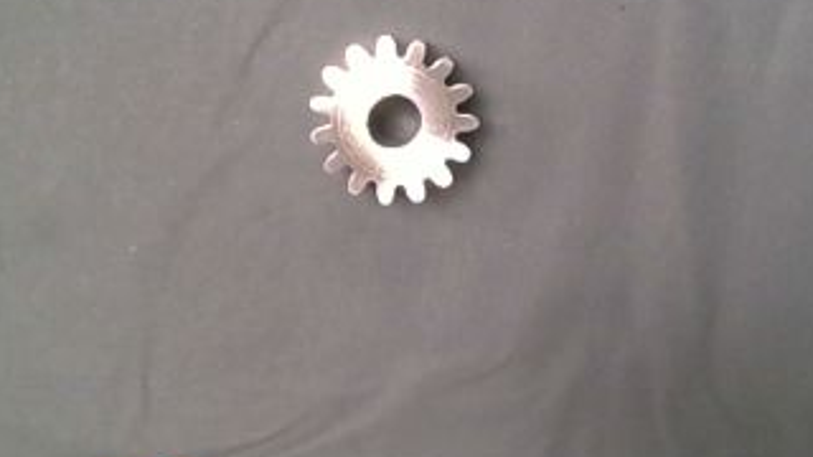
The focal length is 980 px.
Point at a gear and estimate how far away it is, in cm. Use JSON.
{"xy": [379, 79], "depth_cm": 29.5}
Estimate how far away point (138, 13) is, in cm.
31.5
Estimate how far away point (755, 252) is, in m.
0.336
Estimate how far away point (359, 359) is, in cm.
33.8
